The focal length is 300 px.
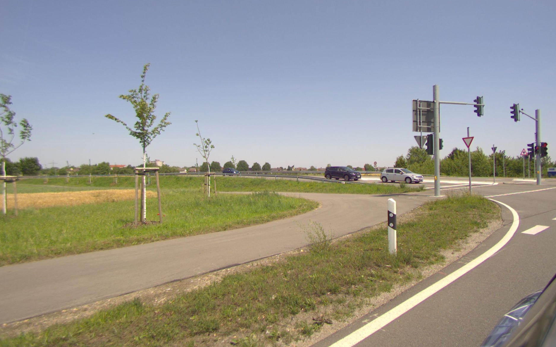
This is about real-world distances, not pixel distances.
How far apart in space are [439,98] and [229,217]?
13.6 metres

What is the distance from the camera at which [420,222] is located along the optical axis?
8233mm

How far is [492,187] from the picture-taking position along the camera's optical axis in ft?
70.2

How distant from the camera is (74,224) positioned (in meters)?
10.5

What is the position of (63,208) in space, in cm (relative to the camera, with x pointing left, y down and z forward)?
(1143, 179, 1576)

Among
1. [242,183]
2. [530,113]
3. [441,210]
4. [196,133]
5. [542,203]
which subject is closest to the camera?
[441,210]

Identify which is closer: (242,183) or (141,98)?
(141,98)

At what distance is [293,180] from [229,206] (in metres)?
20.5

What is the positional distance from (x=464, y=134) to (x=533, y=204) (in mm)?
3914

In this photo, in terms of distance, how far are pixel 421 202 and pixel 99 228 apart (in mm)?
13247

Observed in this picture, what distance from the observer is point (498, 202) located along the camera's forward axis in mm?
12640

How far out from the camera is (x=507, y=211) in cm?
1003

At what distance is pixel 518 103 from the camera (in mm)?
22250

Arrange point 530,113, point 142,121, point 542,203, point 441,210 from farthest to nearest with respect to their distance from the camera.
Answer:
point 530,113 → point 542,203 → point 441,210 → point 142,121

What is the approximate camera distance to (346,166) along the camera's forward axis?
35.4 metres

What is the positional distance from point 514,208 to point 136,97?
534 inches

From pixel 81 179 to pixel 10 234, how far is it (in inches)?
3293

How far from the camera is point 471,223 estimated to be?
26.2 ft

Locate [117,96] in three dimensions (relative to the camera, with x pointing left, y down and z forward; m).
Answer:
(4.77, -2.20, 8.73)

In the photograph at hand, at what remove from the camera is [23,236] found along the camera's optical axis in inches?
305

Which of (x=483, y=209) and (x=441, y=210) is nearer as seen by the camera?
(x=483, y=209)

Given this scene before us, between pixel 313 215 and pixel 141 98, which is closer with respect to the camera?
pixel 141 98

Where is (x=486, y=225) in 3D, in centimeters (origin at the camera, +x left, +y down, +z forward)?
(-546, 130, 780)
